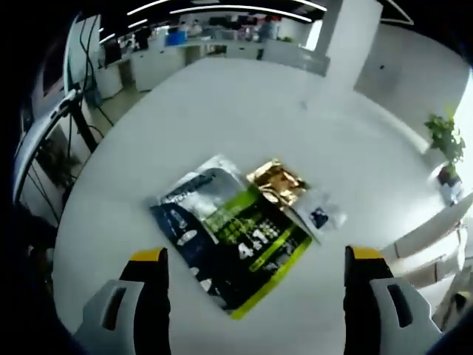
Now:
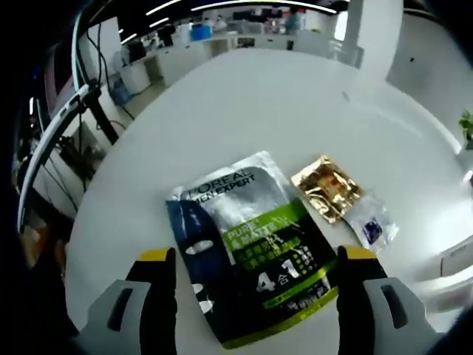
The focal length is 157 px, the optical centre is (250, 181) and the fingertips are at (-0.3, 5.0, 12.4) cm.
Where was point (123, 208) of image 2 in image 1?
[110, 211]
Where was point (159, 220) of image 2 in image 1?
[144, 221]
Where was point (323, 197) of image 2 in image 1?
[273, 191]
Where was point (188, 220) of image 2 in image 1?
[172, 219]
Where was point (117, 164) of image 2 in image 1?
[99, 170]
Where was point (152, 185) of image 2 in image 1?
[135, 189]
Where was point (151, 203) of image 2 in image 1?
[136, 206]
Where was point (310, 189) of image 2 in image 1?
[262, 185]
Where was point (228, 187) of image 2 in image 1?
[197, 186]
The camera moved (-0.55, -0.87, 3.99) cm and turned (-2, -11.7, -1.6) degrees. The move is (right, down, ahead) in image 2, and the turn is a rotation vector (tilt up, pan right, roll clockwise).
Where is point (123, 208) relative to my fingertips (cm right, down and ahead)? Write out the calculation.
Match in image 1: (110, 211)
Lens distortion: too large to triangulate
Estimated depth: about 13.8 cm
Right of the camera: about -15.2 cm
Down from the camera: about 3.1 cm
Offset = (right, down, depth) - fingertips = (-15.2, 3.1, 13.8) - (-0.3, 5.0, 12.4) = (-14.9, -1.9, 1.4) cm
Between the fingers? no
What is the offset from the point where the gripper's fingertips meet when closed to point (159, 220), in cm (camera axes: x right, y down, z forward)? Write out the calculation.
Match in image 1: (144, 221)
Lens distortion: too large to triangulate
Estimated depth: about 13.2 cm
Right of the camera: about -9.0 cm
Down from the camera: about 3.8 cm
Offset = (right, down, depth) - fingertips = (-9.0, 3.8, 13.2) - (-0.3, 5.0, 12.4) = (-8.7, -1.2, 0.8) cm
Between the fingers? no
